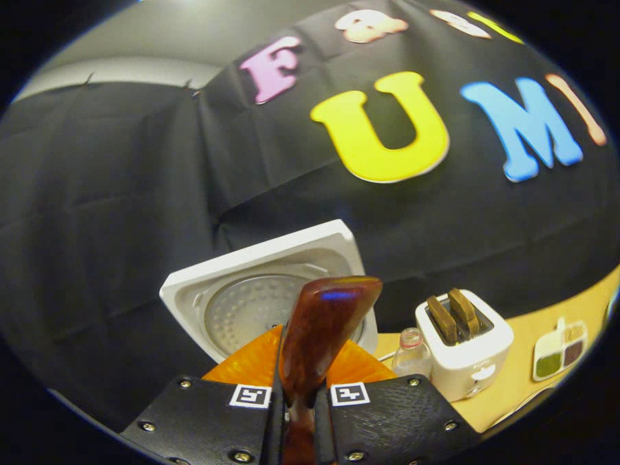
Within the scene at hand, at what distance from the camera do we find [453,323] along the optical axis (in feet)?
0.83

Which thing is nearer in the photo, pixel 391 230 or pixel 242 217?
pixel 391 230

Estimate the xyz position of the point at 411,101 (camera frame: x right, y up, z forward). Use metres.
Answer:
(0.254, 0.360, 0.407)

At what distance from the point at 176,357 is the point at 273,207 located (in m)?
0.83

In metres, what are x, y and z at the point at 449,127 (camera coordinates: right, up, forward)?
(0.331, 0.277, 0.387)

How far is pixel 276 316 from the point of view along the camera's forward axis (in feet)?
0.75

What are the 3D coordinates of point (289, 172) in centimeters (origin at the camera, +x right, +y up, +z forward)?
(-6.0, 20.2, 63.0)

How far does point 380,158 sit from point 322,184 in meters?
0.18

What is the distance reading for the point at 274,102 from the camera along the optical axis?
0.60 meters

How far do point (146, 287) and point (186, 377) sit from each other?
0.84 meters

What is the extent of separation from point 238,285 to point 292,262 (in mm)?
64

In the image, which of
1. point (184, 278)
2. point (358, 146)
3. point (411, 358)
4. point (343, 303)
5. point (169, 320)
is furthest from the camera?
point (169, 320)

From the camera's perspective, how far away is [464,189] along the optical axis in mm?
410

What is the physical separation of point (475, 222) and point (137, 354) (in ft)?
4.08

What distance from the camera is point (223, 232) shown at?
78.4 cm

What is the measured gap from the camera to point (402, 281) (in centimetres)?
55.1

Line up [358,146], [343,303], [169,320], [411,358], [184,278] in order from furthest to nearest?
[169,320], [358,146], [411,358], [184,278], [343,303]

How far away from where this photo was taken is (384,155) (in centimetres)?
48.0

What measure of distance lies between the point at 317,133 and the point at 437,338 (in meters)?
0.61

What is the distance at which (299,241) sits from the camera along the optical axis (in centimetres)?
20.3

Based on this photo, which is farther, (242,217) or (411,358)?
(242,217)

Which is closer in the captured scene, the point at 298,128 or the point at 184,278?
the point at 184,278

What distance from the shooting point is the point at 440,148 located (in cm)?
41.0
